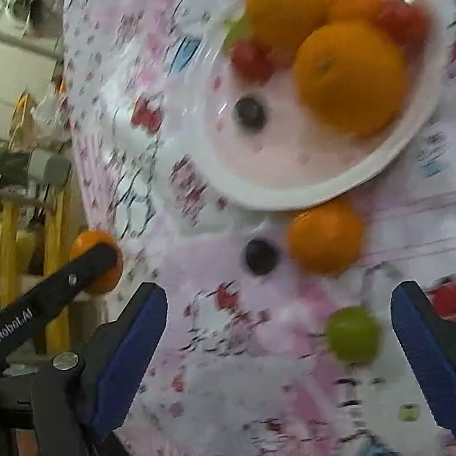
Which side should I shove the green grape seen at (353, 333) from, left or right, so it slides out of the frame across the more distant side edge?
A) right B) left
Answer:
A
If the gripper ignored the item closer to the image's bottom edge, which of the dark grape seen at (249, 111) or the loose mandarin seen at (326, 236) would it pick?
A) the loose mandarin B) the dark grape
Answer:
B
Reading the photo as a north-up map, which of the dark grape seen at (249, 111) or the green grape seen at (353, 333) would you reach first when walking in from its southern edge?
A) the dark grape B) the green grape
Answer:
B
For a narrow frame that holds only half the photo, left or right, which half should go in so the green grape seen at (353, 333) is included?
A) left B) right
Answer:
B
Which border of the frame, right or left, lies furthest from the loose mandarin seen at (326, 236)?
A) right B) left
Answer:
B
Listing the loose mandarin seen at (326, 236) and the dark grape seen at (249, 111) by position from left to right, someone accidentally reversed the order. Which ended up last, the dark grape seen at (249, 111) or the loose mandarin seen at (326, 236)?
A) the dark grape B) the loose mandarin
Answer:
A
